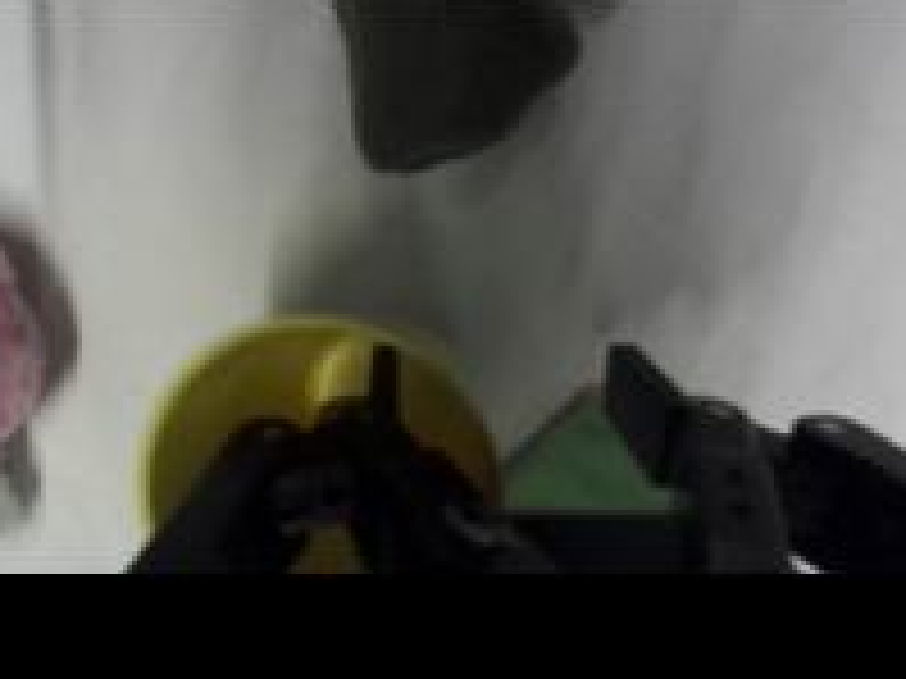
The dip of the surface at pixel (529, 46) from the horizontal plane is 14°.
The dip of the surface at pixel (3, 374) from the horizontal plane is 70°.
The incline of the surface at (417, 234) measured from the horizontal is 0°.
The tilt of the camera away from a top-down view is 19°.
